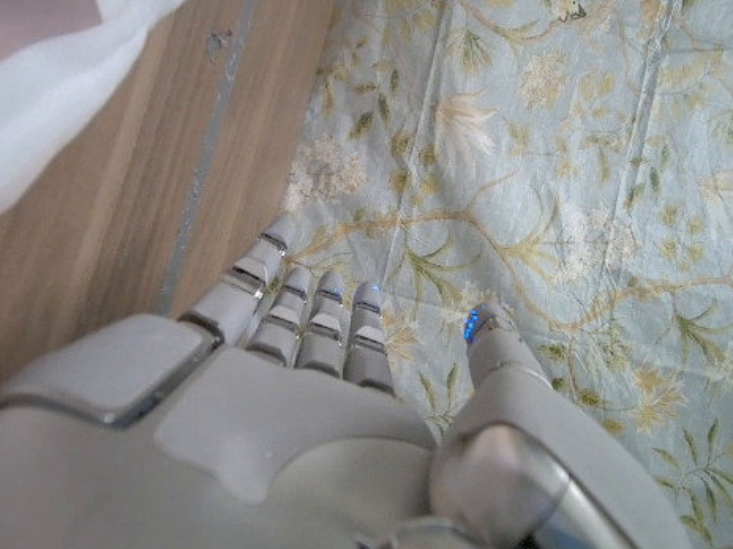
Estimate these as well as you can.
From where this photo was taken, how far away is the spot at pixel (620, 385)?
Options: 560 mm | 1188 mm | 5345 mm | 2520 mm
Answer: 560 mm
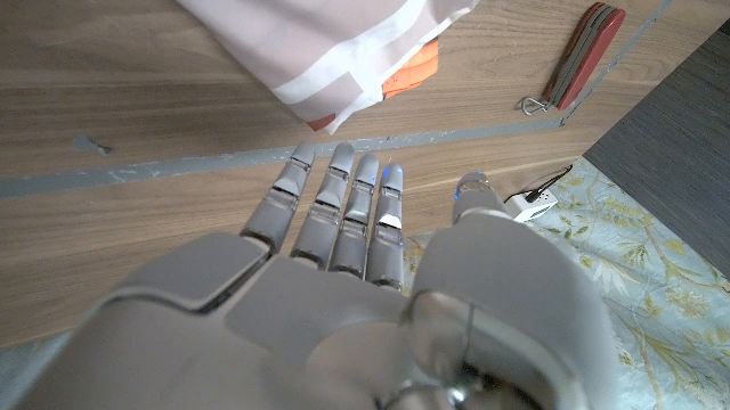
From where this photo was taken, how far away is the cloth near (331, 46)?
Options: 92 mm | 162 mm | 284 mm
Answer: 162 mm
